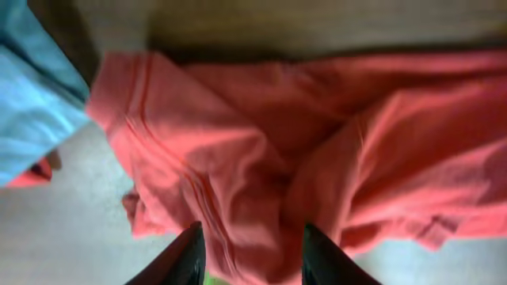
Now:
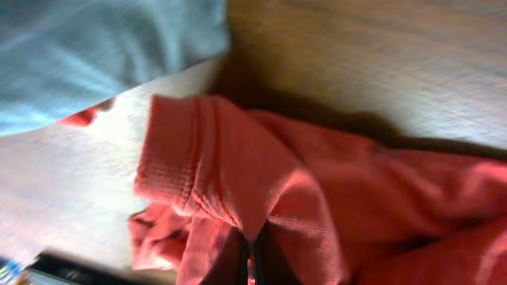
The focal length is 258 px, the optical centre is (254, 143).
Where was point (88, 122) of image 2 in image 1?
[49, 179]
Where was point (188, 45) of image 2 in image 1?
[71, 115]
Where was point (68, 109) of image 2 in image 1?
[19, 167]
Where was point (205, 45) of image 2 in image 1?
[82, 112]
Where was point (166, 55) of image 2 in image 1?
[62, 124]
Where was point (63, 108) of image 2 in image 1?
[16, 167]
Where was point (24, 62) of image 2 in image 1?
out of view
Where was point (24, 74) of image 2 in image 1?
out of view
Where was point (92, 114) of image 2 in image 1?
[50, 174]
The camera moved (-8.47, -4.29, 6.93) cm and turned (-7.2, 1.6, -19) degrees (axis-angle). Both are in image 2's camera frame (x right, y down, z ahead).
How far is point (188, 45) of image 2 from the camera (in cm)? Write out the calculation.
Match in image 1: (71, 115)
Lens distortion: small
Corrected for the turn = (71, 115) rotated by (7.2, -1.6, 19) degrees = (79, 18)
Disparity in x = 79 - 188 = -109 px
Pixels from centre = 79 - 254 = -175 px
Depth = (focal length * move right - pixels from centre * move ahead) / disparity = (258 * (-8.47) - (-175) * 6.93) / (-109) = (-2185.26 - (-1212.75)) / (-109) = -972.51 / (-109) = 8.9 cm
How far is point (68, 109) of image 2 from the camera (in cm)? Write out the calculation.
Match in image 1: (19, 167)
Lens distortion: small
Corrected for the turn = (19, 167) rotated by (7.2, -1.6, 19) degrees = (12, 53)
Disparity in x = 12 - 68 = -56 px
Pixels from centre = 12 - 254 = -242 px
Depth = (focal length * move right - pixels from centre * move ahead) / disparity = (258 * (-8.47) - (-242) * 6.93) / (-56) = (-2185.26 - (-1677.06)) / (-56) = -508.2 / (-56) = 9.1 cm
